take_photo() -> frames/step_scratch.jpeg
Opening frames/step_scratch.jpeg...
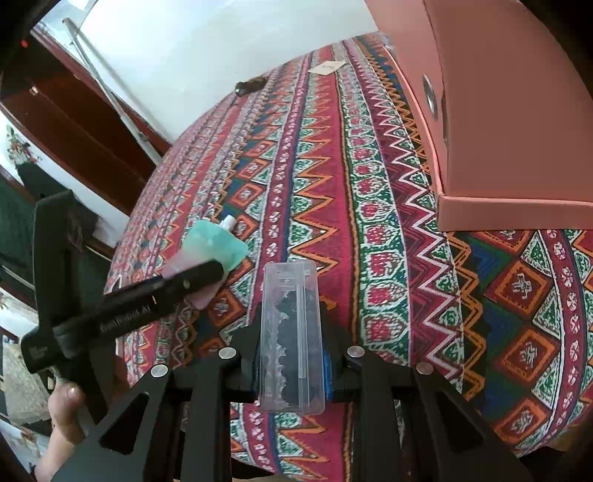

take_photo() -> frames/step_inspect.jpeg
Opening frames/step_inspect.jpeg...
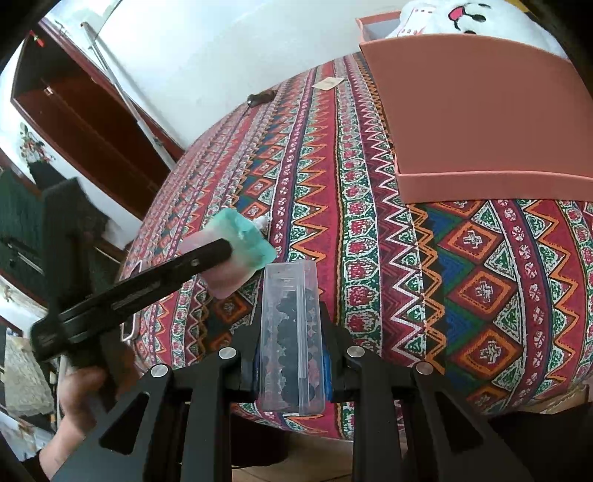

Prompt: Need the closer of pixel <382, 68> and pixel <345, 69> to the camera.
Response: Pixel <382, 68>

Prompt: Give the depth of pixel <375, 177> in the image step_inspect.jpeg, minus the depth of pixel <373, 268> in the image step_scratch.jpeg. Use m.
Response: 0.07 metres

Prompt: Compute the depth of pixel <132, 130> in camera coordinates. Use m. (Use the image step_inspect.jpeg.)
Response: Approximately 1.02 metres

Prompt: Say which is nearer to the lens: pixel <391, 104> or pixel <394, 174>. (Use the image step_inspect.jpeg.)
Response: Pixel <391, 104>

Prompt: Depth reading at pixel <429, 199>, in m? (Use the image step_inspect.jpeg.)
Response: Approximately 0.15 metres

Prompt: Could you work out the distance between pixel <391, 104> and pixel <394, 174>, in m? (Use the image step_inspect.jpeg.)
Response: Approximately 0.09 metres

